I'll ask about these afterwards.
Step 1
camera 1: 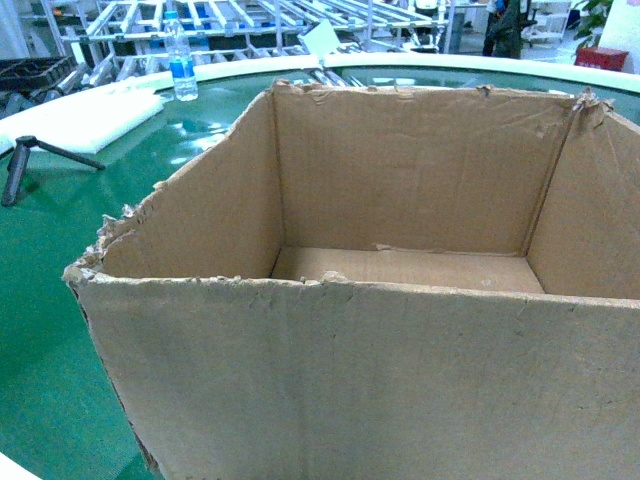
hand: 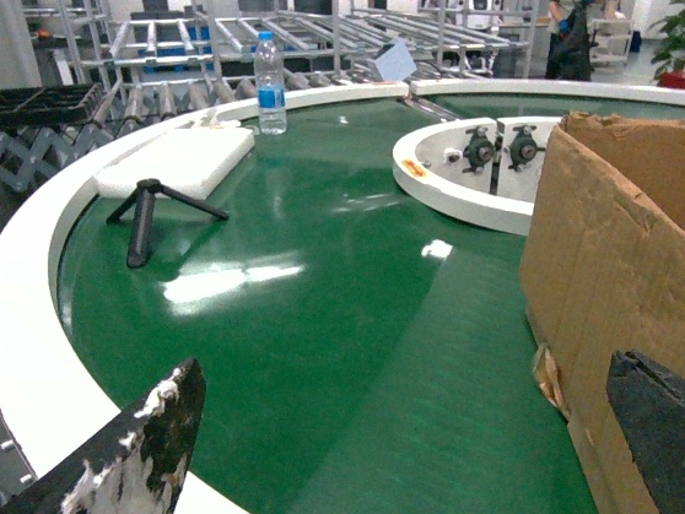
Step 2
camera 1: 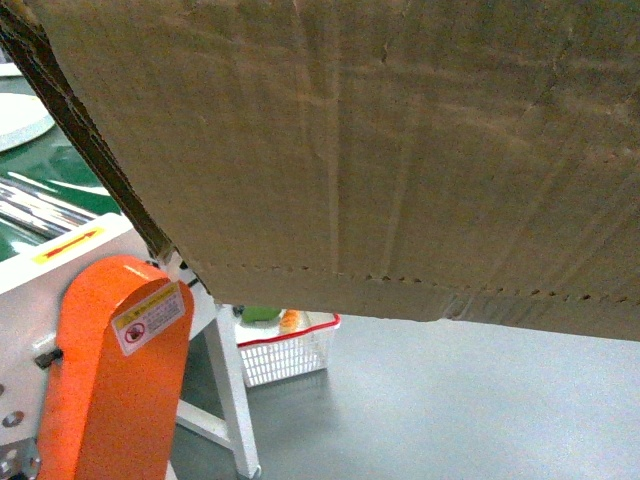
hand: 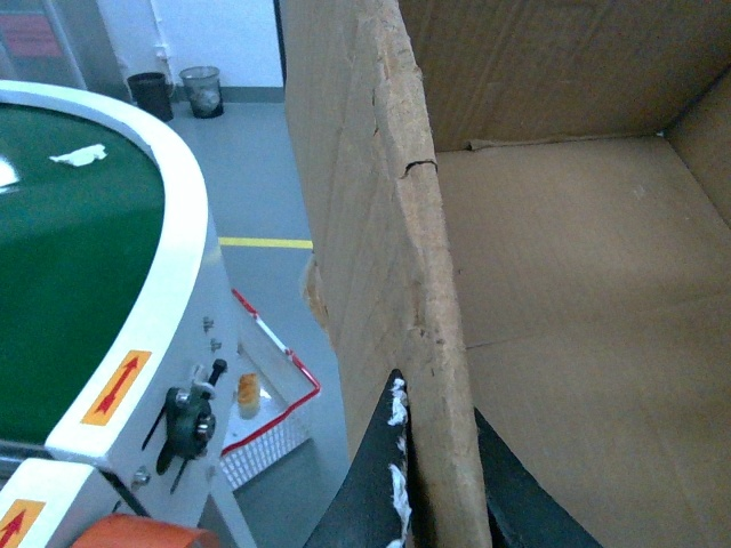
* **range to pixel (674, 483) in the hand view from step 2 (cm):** 24.1
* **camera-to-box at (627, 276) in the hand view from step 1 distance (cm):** 26.6
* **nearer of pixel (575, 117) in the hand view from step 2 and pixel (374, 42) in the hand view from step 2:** pixel (374, 42) in the hand view from step 2
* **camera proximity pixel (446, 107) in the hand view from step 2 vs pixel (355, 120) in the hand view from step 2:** pixel (355, 120) in the hand view from step 2
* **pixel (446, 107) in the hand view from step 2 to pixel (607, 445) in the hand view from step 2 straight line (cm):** 22.5
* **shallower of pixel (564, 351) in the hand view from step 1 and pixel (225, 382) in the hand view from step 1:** pixel (564, 351) in the hand view from step 1
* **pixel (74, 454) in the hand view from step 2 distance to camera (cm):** 37.7
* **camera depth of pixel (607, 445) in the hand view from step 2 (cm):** 24.7
